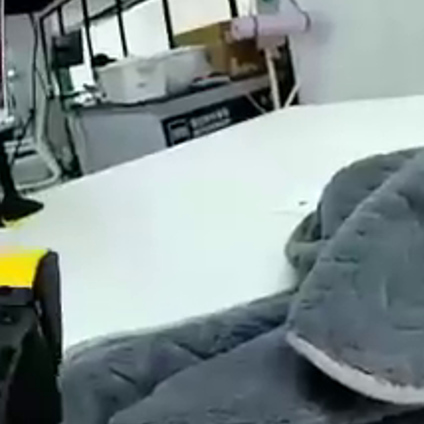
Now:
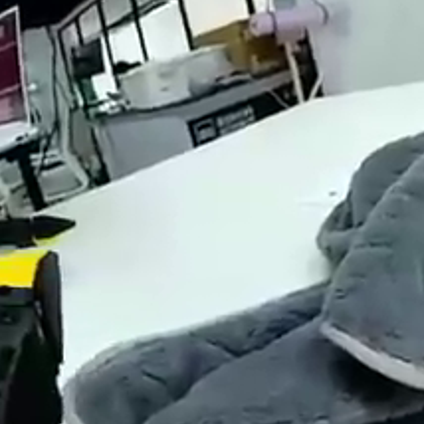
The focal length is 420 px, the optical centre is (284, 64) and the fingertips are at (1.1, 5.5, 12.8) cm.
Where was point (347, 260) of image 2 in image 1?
[314, 272]
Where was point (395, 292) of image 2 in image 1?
[359, 306]
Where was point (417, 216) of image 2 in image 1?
[385, 235]
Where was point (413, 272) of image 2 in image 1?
[377, 288]
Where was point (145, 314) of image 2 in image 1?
[117, 309]
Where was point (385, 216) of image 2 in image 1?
[354, 233]
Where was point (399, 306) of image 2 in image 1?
[362, 319]
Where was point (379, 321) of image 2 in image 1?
[343, 334]
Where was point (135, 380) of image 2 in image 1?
[103, 377]
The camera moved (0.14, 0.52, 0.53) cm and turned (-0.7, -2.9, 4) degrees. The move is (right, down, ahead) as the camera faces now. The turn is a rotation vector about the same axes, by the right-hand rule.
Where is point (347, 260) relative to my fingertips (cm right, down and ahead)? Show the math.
In image 1: (314, 272)
Lens distortion: too large to triangulate
Estimated depth ~ 16.8 cm
Right of the camera ~ 2.7 cm
Down from the camera ~ 8.6 cm
Offset = (right, down, depth) - fingertips = (2.7, 8.6, 16.8) - (1.1, 5.5, 12.8) = (1.6, 3.1, 4.0) cm
Is that point where the fingertips would close? no
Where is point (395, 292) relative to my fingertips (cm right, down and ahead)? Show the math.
In image 1: (359, 306)
Lens distortion: too large to triangulate
Estimated depth ~ 15.0 cm
Right of the camera ~ 4.5 cm
Down from the camera ~ 9.4 cm
Offset = (right, down, depth) - fingertips = (4.5, 9.4, 15.0) - (1.1, 5.5, 12.8) = (3.4, 3.9, 2.2) cm
Is that point where the fingertips would close? no
